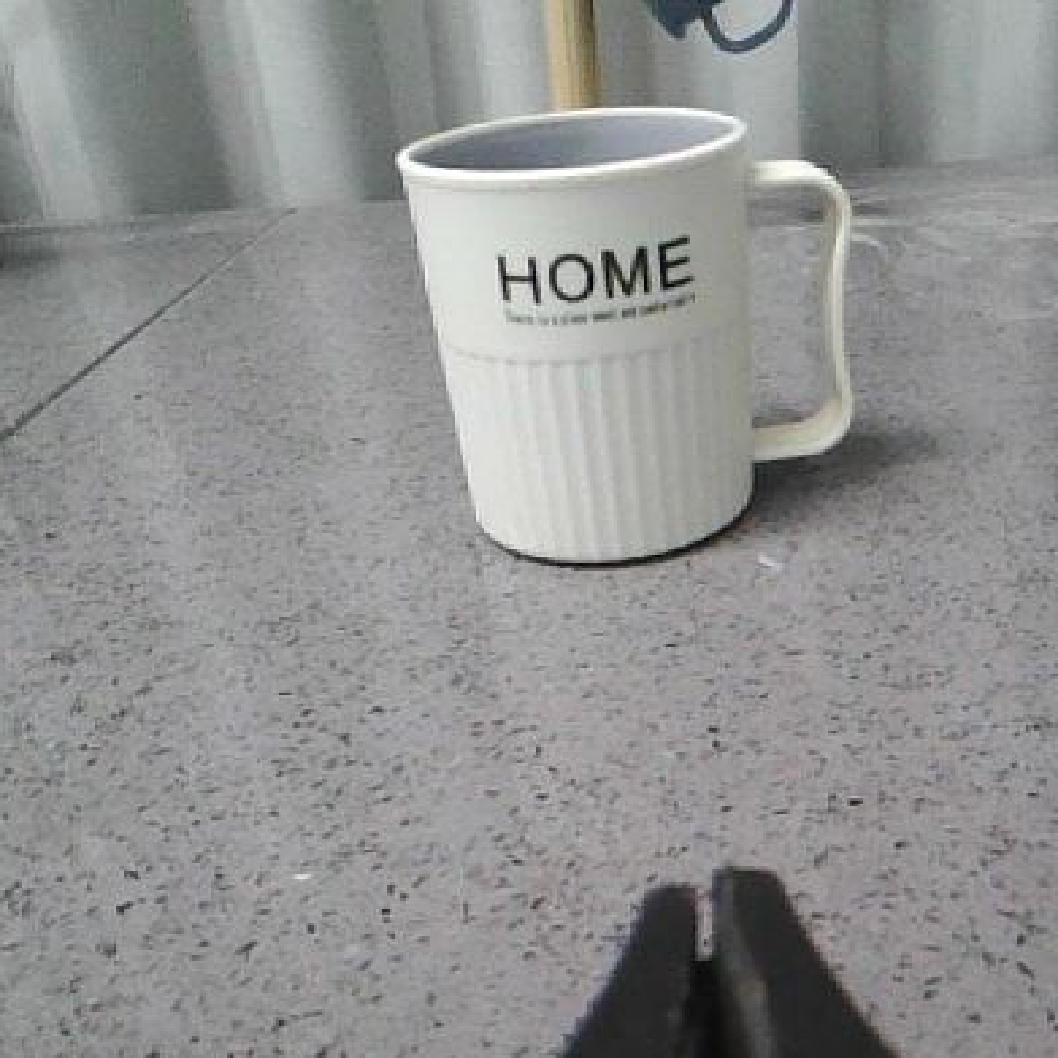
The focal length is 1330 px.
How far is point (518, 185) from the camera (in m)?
0.28
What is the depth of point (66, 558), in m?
0.36
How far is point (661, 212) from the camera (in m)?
0.29
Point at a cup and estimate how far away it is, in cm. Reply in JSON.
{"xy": [583, 236], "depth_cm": 29.1}
